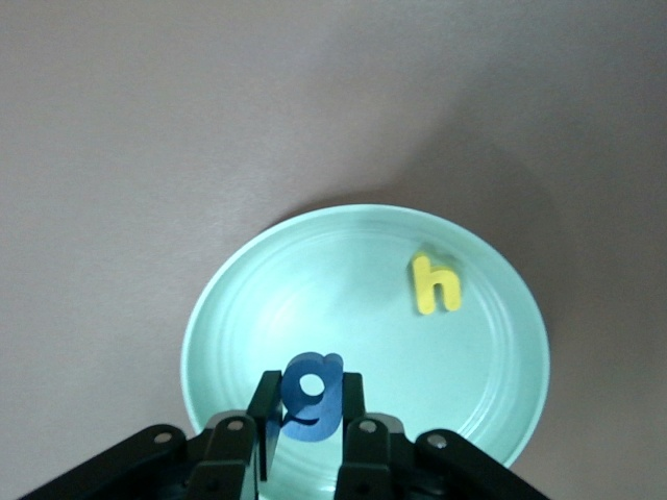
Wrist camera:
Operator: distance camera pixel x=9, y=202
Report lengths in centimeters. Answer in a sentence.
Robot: Pixel x=9, y=202 appears at a camera distance of 22.6 cm.
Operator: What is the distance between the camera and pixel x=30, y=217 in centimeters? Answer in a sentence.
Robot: The range from the camera to pixel x=30, y=217 is 22.8 cm.
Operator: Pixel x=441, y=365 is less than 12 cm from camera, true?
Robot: no
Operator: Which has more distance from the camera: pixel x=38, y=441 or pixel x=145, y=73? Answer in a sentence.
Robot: Seen from the camera, of pixel x=145, y=73 and pixel x=38, y=441 the further one is pixel x=38, y=441.
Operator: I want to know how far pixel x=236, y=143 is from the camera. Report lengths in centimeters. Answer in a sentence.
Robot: Pixel x=236, y=143 is at a depth of 21.5 cm.
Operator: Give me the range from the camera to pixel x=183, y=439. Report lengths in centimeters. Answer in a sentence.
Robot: The range from the camera to pixel x=183, y=439 is 11.1 cm.
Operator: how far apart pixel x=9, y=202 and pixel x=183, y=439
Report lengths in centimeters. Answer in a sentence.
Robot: As the crow flies, pixel x=9, y=202 to pixel x=183, y=439 is 20.0 cm.
